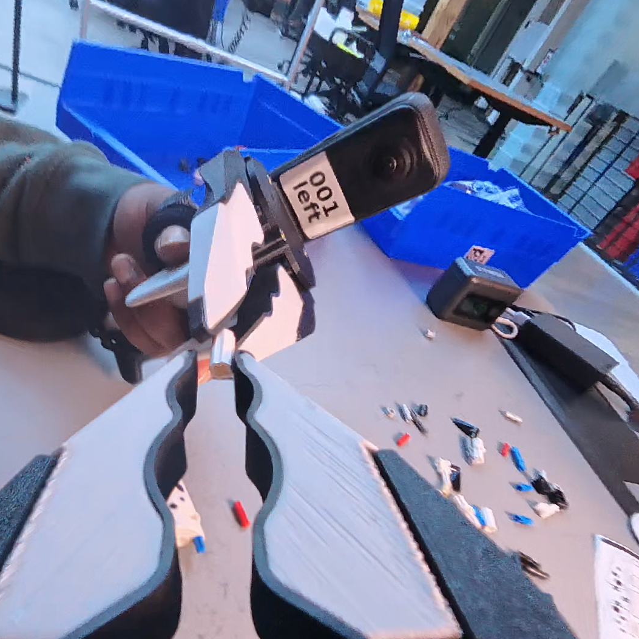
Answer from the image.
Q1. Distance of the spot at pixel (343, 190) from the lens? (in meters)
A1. 0.283 m or so.

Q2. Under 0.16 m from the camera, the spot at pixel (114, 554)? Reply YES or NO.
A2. YES

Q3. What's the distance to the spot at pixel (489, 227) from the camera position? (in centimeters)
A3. Roughly 70.9 cm from the viewpoint.

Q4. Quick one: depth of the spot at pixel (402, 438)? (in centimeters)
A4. Roughly 38.3 cm from the viewpoint.

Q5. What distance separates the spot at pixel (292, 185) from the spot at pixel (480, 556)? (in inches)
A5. I get 9.6 in.

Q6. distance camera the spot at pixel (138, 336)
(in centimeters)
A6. Roughly 25.2 cm.

